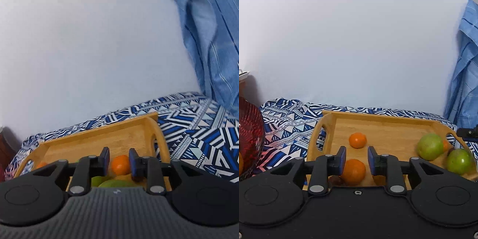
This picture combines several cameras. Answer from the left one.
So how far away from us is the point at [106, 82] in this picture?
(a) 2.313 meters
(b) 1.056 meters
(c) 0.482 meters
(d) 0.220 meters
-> c
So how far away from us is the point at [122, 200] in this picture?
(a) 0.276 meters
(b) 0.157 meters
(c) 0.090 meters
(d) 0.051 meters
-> d
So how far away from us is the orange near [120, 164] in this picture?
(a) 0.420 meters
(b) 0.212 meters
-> b
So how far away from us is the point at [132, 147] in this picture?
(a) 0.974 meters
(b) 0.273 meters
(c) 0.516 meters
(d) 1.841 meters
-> b
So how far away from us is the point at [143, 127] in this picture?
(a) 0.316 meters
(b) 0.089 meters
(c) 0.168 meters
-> a
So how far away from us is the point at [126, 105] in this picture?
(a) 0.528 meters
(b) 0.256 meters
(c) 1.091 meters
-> a
